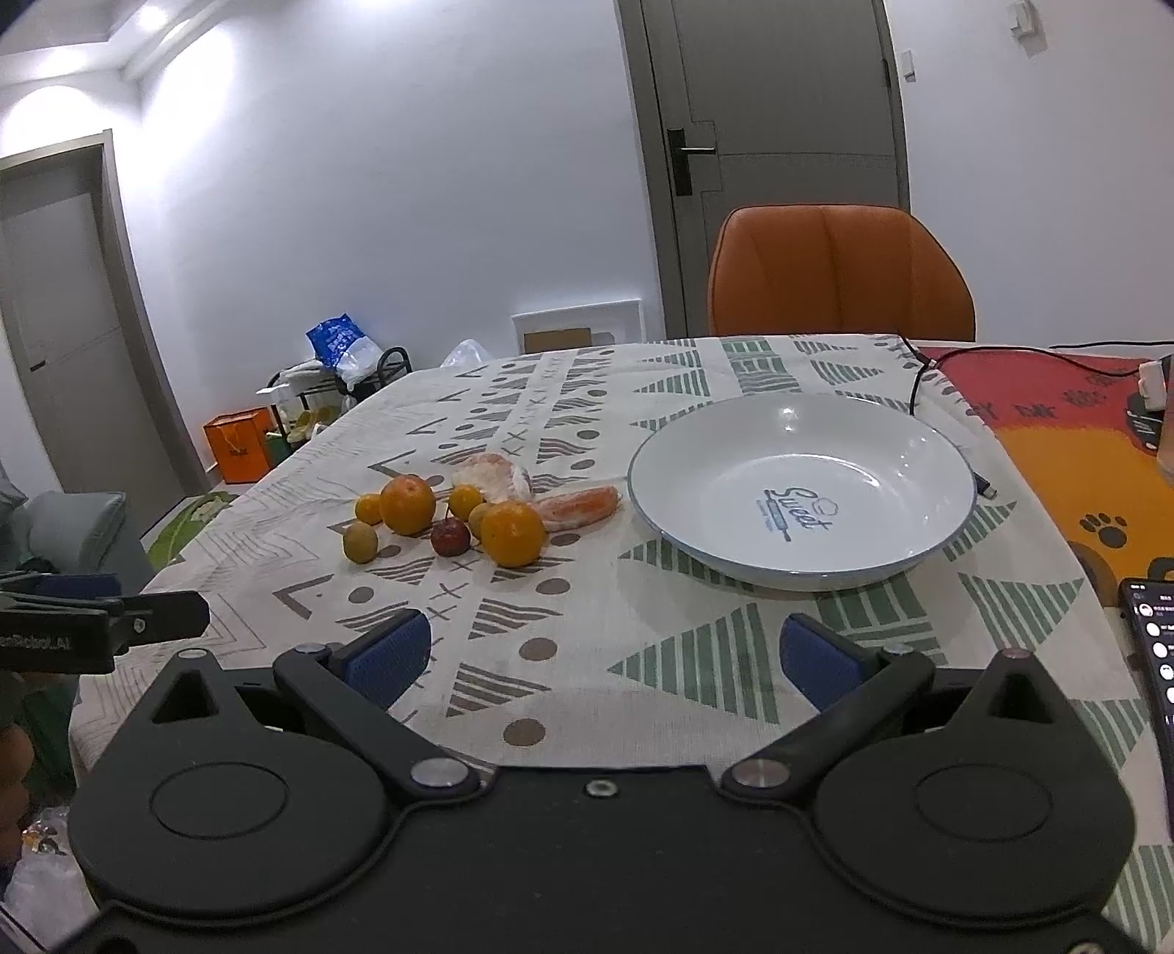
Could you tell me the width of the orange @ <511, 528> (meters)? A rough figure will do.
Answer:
0.04
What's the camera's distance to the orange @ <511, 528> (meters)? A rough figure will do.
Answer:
0.31
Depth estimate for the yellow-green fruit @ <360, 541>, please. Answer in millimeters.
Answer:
340
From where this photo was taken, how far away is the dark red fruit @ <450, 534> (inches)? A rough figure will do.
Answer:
13
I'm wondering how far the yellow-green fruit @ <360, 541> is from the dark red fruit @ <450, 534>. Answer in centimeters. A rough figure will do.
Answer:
7
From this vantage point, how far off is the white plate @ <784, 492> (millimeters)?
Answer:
339
